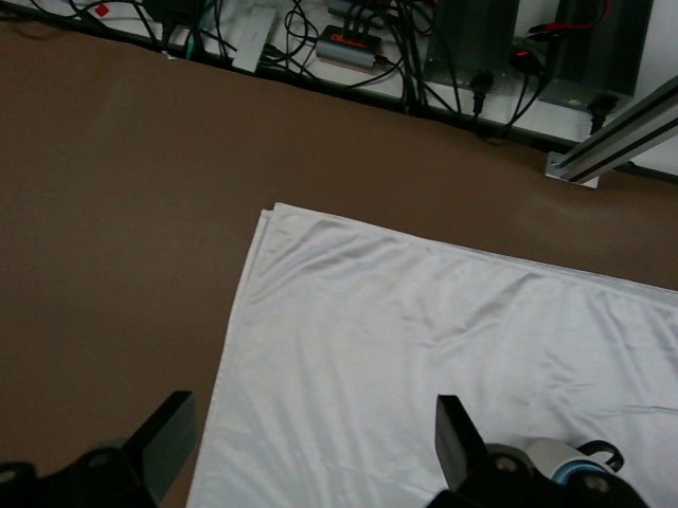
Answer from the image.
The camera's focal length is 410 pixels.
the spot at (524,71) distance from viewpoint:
624 mm.
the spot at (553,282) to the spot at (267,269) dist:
421 mm.
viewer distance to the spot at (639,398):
577 mm.
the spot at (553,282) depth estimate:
600 mm.
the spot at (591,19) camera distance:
588 mm.
